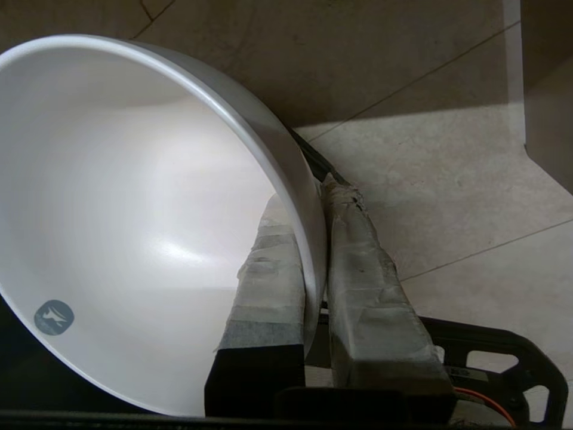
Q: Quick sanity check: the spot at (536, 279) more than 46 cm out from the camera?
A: Yes
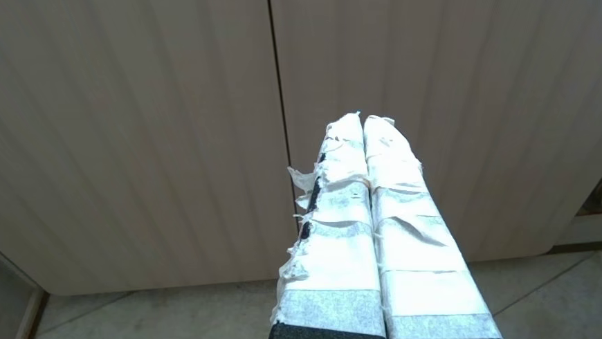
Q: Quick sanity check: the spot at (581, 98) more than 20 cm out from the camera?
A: Yes
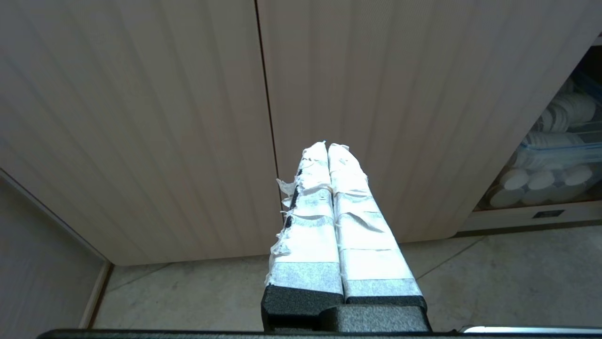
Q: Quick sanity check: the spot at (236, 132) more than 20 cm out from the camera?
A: Yes
